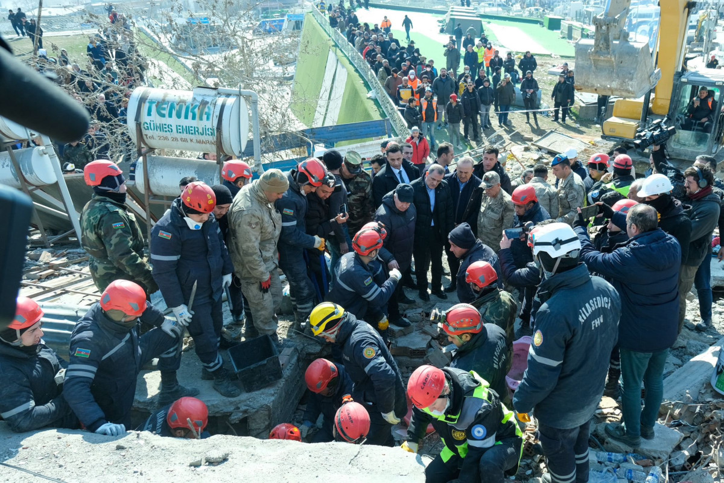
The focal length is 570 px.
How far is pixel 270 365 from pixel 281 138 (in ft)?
27.9

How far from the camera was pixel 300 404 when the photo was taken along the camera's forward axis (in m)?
6.39

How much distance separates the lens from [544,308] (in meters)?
3.74

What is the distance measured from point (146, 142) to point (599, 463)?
619 cm

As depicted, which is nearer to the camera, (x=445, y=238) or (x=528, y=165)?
(x=445, y=238)

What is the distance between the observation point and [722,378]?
530 centimetres

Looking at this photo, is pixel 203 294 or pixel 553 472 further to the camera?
pixel 203 294

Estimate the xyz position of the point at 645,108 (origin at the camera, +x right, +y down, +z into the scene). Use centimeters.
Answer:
(602, -282, 1215)

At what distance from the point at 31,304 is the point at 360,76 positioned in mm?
18935

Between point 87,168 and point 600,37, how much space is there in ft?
31.4

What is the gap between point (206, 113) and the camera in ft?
23.0

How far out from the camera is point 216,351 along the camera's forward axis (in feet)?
18.3

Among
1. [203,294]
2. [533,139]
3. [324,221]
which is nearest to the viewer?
[203,294]

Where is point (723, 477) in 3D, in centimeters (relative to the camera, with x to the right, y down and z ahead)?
(284, 185, 450)

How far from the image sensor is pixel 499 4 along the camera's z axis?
4869 cm

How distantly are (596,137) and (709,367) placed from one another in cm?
1197

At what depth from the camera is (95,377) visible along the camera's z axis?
4410 millimetres

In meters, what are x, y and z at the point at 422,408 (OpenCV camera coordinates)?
(0.38, 1.07, 3.66)

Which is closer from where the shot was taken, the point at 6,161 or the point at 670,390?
the point at 670,390

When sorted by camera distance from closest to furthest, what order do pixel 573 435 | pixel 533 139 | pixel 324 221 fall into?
1. pixel 573 435
2. pixel 324 221
3. pixel 533 139

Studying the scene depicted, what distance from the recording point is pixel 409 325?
6.83 metres

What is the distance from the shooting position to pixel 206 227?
206 inches

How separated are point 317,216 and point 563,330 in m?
3.56
